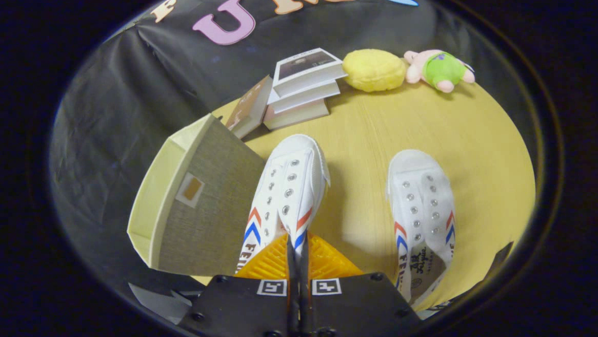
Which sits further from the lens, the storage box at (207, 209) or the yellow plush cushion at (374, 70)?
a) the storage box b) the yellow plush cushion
b

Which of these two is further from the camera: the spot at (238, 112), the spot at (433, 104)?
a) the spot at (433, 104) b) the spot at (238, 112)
b

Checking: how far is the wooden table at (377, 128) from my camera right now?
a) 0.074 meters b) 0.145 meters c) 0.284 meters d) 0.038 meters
c

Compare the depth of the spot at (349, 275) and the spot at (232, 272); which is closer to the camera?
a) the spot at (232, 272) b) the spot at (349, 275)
b

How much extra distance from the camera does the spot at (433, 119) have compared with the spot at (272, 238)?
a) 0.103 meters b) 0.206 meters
a

